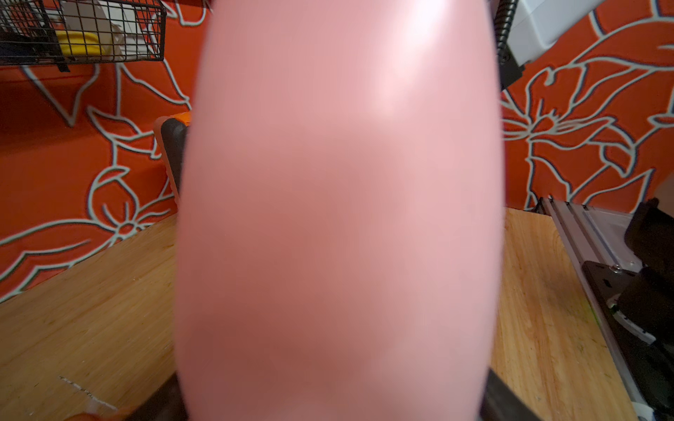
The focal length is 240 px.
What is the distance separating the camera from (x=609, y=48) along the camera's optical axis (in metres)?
0.40

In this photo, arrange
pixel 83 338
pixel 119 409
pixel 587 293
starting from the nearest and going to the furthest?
pixel 119 409 < pixel 83 338 < pixel 587 293

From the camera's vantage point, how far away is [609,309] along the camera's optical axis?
294mm

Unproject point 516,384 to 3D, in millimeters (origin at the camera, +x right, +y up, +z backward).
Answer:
(173, -167, -232)

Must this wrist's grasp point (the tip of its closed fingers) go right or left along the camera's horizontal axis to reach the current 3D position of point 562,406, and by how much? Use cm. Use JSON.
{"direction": "right", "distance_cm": 20.5}

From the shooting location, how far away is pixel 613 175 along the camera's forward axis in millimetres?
471

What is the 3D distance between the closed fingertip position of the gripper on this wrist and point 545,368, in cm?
28.1

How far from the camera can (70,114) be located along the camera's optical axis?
1.189 ft

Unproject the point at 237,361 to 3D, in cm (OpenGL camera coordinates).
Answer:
(-2.3, -3.3, -5.3)

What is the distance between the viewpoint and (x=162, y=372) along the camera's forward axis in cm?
24.3

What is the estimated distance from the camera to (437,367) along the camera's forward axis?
52 millimetres

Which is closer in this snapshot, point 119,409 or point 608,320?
point 119,409

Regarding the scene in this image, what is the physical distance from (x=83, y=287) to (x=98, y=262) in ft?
0.17

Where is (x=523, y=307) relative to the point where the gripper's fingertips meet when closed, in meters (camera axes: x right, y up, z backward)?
(0.234, -0.075, -0.208)

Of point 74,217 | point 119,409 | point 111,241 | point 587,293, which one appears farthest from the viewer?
point 111,241

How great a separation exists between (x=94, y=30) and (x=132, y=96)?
7.99 inches

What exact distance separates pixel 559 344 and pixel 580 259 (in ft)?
0.62

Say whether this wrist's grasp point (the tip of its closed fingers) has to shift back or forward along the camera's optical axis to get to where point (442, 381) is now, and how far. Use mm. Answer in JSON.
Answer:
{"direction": "back", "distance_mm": 43}

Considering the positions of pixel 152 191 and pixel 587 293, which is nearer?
pixel 587 293

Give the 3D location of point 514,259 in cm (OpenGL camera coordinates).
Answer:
(27.5, -8.3, -37.5)

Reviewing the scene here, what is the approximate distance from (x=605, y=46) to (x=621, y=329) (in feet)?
1.41

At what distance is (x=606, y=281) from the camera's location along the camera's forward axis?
1.087ft

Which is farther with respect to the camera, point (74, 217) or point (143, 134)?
point (143, 134)

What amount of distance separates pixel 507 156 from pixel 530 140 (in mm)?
51

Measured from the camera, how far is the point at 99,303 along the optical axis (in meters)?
0.31

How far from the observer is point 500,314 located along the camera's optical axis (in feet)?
0.97

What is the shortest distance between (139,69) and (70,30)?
7.76 inches
